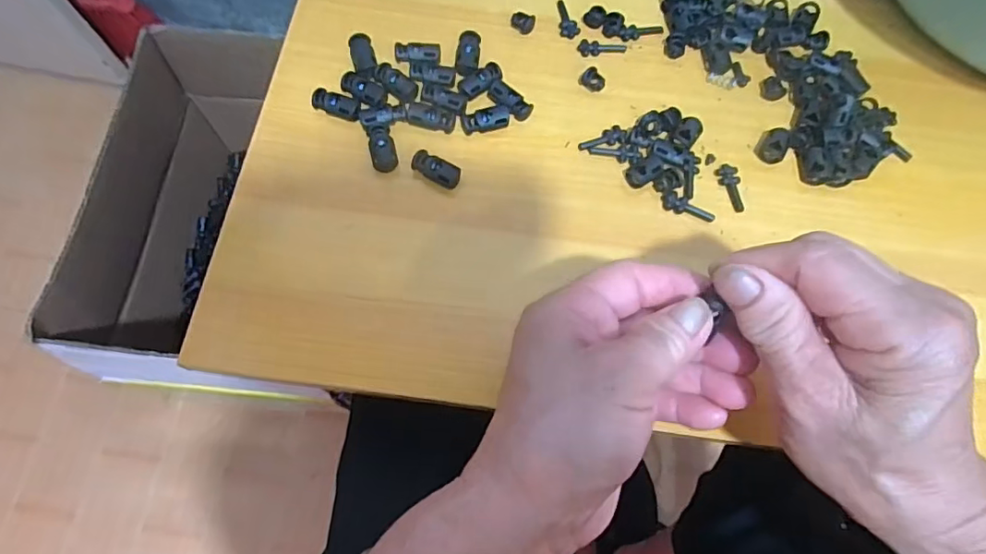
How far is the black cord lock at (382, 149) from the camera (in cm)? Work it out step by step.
Opposite edges: (377, 126), (387, 173)
Real span: about 2.8 cm
Span in pixels = sqrt((387 - 377)^2 + (173 - 126)^2) = 48 px
Focal length: about 540 px
Distance from the camera = focal length * real span / span in pixels = 540 * 2.8 / 48 = 31.5 cm
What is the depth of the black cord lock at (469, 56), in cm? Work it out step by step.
Opposite edges: (469, 30), (465, 76)
Real span: about 2.8 cm
Span in pixels = sqrt((469 - 465)^2 + (76 - 30)^2) = 46 px
Distance from the camera = focal length * real span / span in pixels = 540 * 2.8 / 46 = 32.9 cm
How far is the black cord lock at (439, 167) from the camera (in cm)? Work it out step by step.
Opposite edges: (412, 157), (459, 181)
Real span: about 2.9 cm
Span in pixels = sqrt((459 - 412)^2 + (181 - 157)^2) = 53 px
Distance from the camera = focal length * real span / span in pixels = 540 * 2.9 / 53 = 29.5 cm
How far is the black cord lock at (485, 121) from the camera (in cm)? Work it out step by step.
Opposite edges: (461, 126), (510, 114)
Real span: about 2.9 cm
Span in pixels = sqrt((510 - 461)^2 + (126 - 114)^2) = 50 px
Distance from the camera = focal length * real span / span in pixels = 540 * 2.9 / 50 = 31.3 cm
